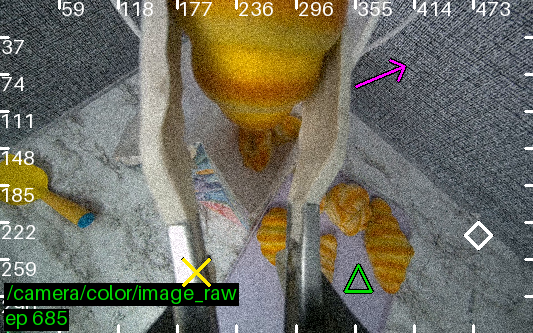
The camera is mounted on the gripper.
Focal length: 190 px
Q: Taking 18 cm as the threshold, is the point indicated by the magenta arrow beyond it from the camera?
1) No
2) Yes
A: 2)
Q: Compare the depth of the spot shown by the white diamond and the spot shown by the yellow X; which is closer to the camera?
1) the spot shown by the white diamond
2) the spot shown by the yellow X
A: 2)
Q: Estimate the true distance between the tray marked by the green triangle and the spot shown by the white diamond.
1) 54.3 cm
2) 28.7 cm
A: 2)
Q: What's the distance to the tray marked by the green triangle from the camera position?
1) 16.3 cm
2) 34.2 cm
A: 2)
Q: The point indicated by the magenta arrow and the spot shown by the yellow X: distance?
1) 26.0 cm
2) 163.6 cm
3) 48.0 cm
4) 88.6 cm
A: 3)
